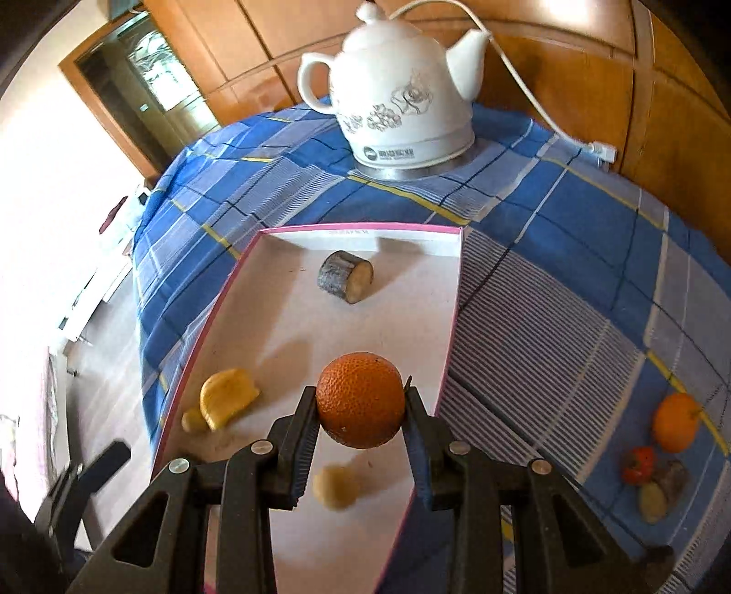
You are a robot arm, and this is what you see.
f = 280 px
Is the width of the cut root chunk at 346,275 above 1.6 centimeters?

yep

